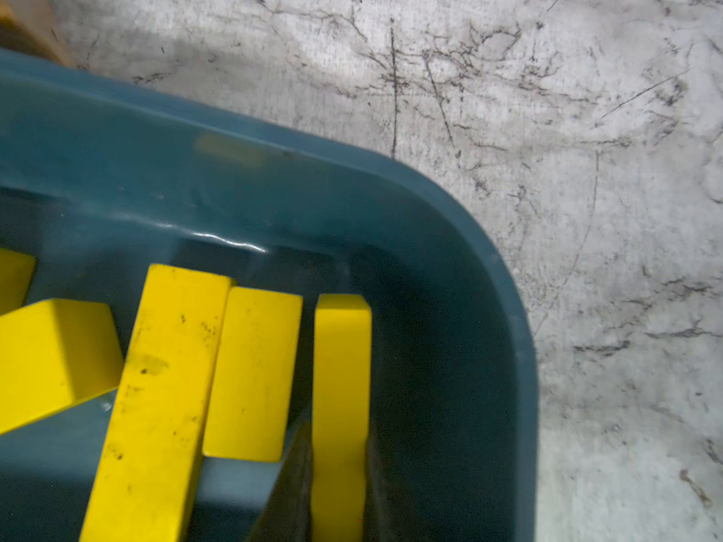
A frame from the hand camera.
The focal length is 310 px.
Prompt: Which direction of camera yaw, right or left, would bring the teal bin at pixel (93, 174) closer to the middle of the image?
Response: left

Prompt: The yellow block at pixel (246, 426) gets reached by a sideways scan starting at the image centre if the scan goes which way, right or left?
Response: left

